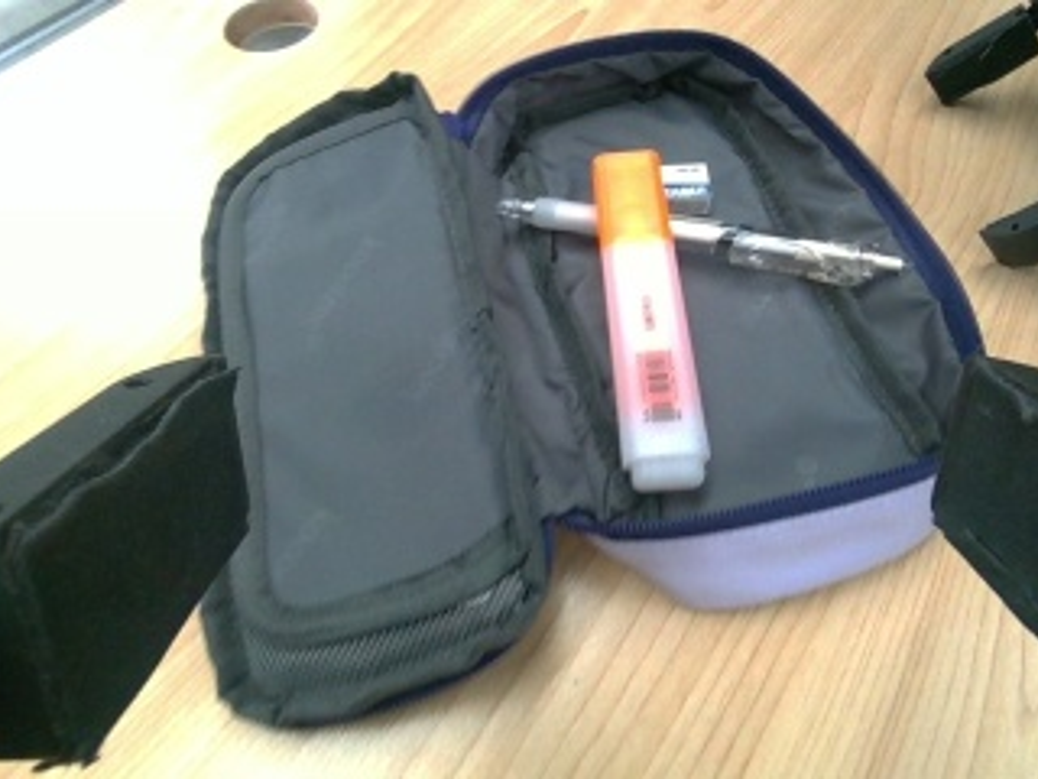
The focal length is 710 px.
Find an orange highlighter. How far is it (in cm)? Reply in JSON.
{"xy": [650, 326], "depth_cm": 21.8}
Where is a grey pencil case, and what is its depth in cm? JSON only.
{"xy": [377, 404], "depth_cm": 21.6}
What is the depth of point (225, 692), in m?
0.190
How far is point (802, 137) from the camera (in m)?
0.273
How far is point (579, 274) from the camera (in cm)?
26.3
